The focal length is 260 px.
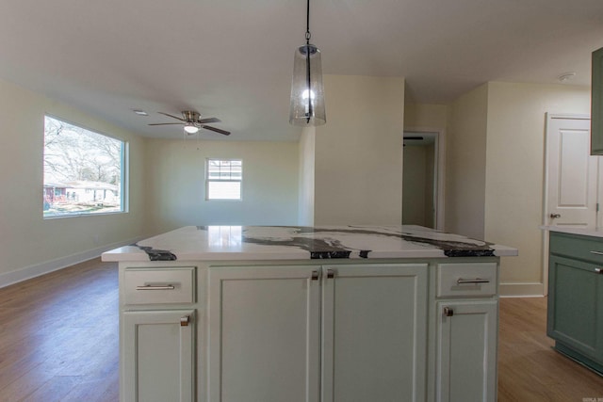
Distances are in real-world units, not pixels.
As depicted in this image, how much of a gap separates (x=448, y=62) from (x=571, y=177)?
2.00 metres

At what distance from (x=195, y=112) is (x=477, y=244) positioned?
13.4ft

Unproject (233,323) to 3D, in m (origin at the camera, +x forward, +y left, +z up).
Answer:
(1.09, 0.28, -0.51)

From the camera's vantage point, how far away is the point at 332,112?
2877 millimetres

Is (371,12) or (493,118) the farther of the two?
(493,118)

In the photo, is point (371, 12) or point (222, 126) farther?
point (222, 126)

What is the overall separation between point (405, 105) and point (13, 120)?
195 inches

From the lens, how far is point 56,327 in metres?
2.18

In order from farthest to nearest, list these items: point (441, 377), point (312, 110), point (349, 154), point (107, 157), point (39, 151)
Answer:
1. point (107, 157)
2. point (39, 151)
3. point (349, 154)
4. point (312, 110)
5. point (441, 377)

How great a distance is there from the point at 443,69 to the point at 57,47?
3645 millimetres

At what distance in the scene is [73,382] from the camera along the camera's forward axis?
1572 mm

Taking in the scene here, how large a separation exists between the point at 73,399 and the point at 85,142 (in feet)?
14.0

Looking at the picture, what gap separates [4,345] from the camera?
1909 millimetres

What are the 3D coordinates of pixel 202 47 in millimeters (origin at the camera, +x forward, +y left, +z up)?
(2328, 879, 1359)

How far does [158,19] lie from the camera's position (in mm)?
1956

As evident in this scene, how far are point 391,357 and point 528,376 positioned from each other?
125 centimetres

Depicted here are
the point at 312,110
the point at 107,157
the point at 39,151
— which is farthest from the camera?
the point at 107,157

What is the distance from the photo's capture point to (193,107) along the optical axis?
3.98 metres

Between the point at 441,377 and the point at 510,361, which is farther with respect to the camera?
the point at 510,361

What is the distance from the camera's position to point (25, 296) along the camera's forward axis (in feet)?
9.18

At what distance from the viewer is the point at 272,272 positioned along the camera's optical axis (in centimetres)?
109

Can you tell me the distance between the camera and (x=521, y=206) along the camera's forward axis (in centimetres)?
301

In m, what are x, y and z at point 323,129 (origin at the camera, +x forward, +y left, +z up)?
(2.88, -0.24, 0.78)
